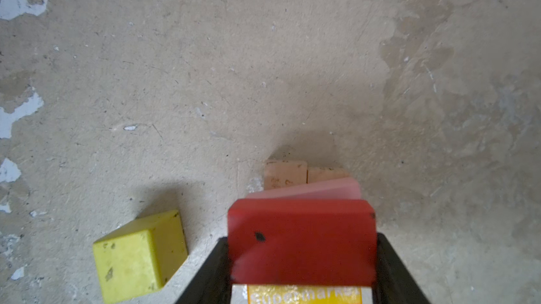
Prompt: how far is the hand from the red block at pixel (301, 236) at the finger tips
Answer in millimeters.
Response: 13

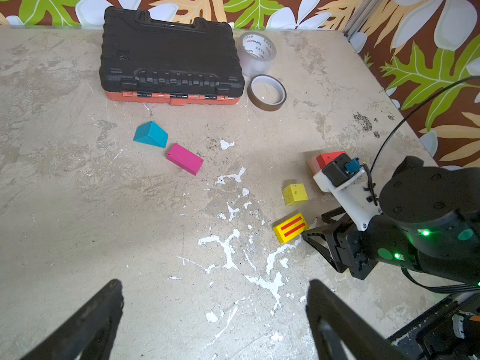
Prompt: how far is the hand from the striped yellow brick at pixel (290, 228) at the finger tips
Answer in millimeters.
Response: 295

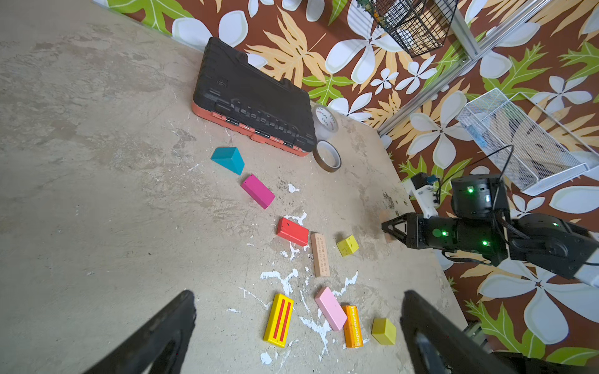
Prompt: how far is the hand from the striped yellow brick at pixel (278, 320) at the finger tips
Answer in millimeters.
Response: 243

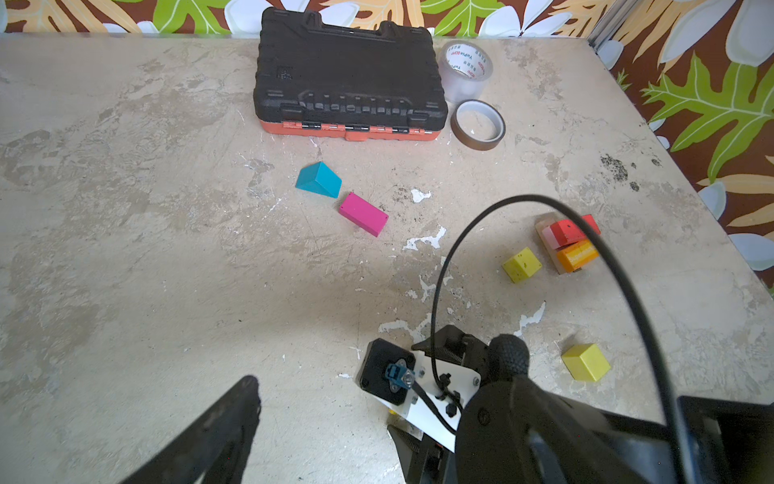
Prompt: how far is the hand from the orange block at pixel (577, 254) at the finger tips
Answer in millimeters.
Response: 380

